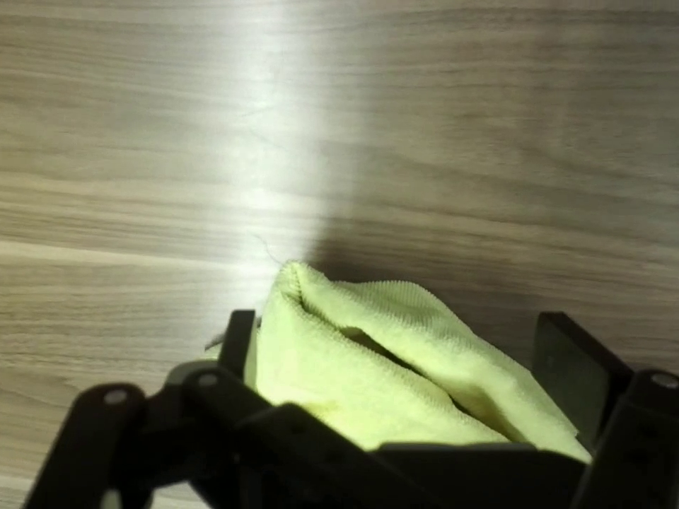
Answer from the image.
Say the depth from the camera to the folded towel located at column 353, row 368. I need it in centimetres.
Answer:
Depth: 21.1 centimetres.
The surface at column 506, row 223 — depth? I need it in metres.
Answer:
That's 0.267 metres.
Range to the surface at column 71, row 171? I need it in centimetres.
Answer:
About 28.0 centimetres from the camera.
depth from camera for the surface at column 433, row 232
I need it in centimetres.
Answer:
Depth: 27.1 centimetres.
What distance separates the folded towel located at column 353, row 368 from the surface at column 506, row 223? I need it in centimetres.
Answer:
Just about 11.3 centimetres.
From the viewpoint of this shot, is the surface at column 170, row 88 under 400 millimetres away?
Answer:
yes
